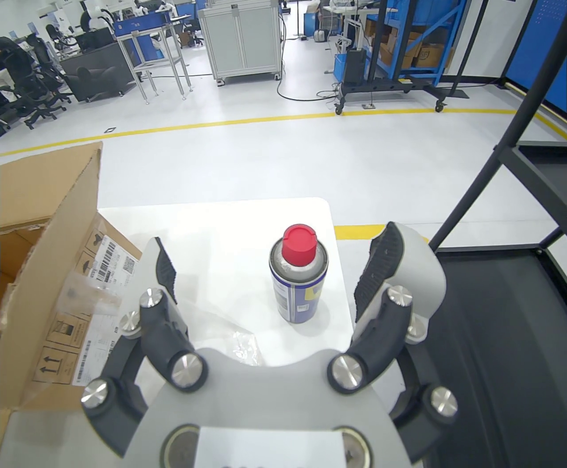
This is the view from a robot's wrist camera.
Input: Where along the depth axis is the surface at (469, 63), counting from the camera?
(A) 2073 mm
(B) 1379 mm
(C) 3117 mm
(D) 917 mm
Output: (A) 2073 mm
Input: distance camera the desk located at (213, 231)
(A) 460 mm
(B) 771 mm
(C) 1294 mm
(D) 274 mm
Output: (A) 460 mm
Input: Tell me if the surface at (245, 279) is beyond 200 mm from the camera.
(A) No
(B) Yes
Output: (B) Yes
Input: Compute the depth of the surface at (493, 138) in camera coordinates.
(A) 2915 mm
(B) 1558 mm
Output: (B) 1558 mm
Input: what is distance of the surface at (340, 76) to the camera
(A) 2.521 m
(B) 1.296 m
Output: (A) 2.521 m
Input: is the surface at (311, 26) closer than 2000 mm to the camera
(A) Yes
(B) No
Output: (B) No
